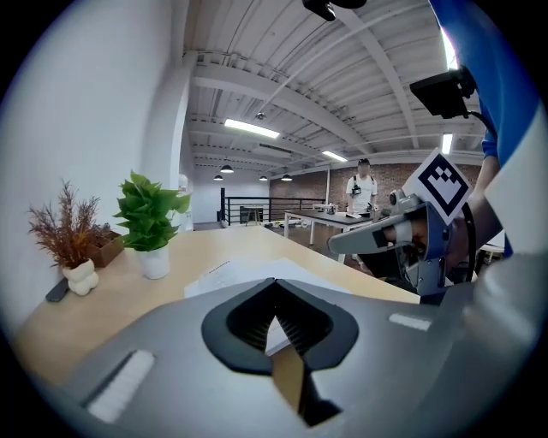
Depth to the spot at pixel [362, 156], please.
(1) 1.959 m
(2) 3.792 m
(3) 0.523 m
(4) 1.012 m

(2) 3.792 m

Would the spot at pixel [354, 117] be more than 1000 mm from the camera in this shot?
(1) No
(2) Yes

(2) Yes

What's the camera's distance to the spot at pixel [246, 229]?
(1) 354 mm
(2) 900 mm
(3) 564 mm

(2) 900 mm

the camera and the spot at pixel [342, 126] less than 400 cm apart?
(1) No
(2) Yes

(2) Yes

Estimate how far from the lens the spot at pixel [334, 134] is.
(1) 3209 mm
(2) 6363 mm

(1) 3209 mm

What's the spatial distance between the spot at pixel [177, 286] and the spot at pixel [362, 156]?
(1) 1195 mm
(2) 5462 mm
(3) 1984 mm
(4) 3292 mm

(2) 5462 mm

